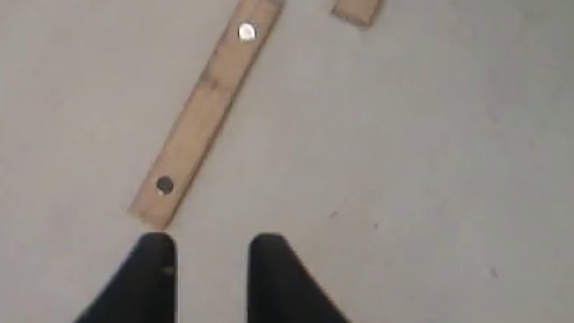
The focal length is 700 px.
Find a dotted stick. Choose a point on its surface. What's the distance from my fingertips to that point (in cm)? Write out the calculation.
Where the fingertips would meet: at (216, 284), depth ≈ 12.0 cm
Dotted stick: at (207, 108), depth ≈ 30.8 cm
Ahead = object depth − fingertip depth = 30.8 − 12.0 = 18.8 cm
Right of the fingertips ≈ -0.2 cm
Down from the fingertips ≈ -2.7 cm
Distance = √(ahead² + right² + down²) = √(18.8² + (-0.2)² + (-2.7)²) = 19.0 cm
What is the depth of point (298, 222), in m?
0.30
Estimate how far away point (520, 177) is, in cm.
29.9
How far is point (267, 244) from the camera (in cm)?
11.3
